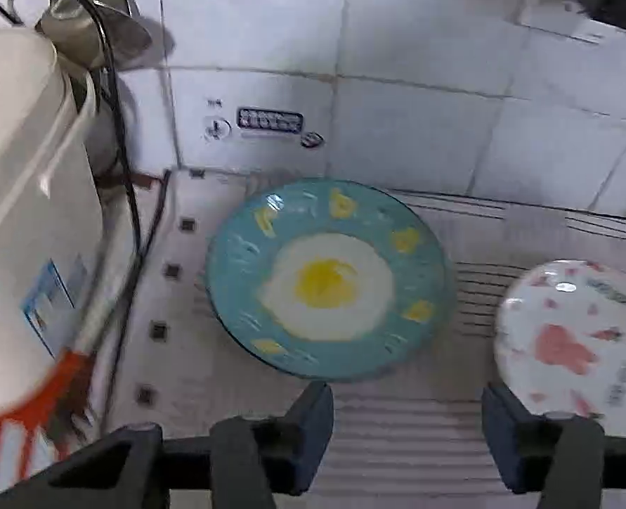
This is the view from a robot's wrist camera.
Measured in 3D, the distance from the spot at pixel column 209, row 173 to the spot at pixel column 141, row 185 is 7.2 centimeters.
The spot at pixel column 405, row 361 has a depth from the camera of 41.6 centimeters.
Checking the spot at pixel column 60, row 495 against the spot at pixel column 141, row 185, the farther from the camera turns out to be the spot at pixel column 141, row 185.
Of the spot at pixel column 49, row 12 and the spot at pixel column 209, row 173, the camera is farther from the spot at pixel column 209, row 173.
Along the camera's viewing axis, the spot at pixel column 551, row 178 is 51.7 centimeters out.
